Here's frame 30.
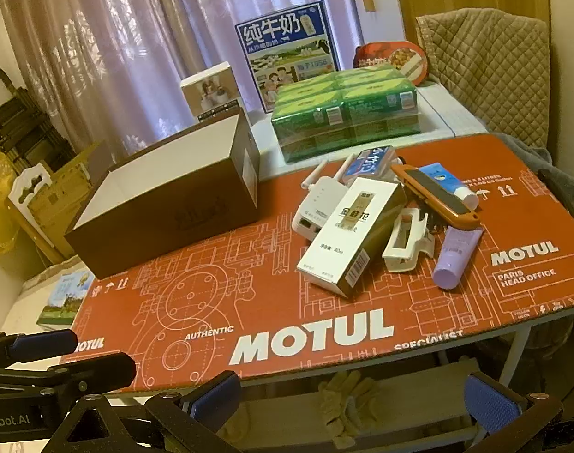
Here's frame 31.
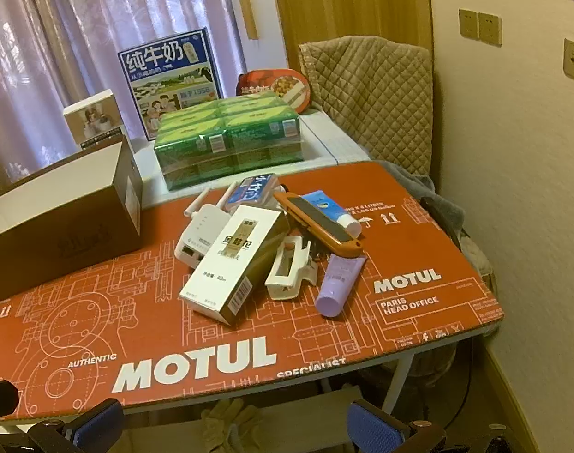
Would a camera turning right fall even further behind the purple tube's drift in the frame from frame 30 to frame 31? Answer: yes
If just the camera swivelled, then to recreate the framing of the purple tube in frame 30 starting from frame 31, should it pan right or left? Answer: left
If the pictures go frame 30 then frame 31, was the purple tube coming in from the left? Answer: no
